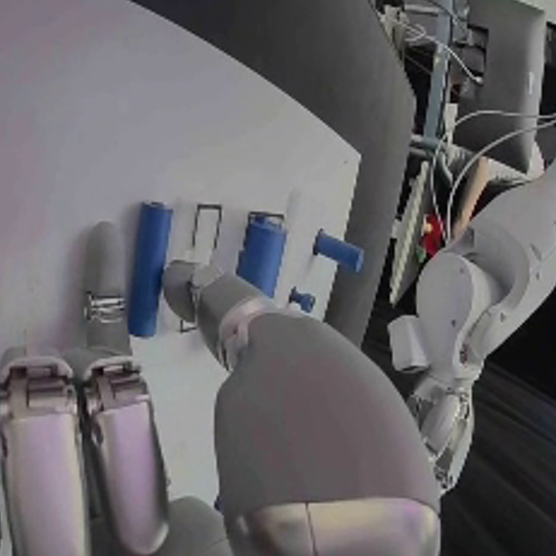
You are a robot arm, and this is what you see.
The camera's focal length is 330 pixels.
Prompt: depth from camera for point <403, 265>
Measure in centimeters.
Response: 161.1 cm.

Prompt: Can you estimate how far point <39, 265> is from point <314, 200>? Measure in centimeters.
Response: 23.0 cm.

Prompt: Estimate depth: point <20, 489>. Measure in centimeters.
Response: 4.5 cm.

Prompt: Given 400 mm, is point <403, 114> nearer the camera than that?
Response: No.

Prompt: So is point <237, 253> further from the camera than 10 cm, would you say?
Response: Yes.

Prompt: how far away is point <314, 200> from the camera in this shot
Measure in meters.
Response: 0.289 m.

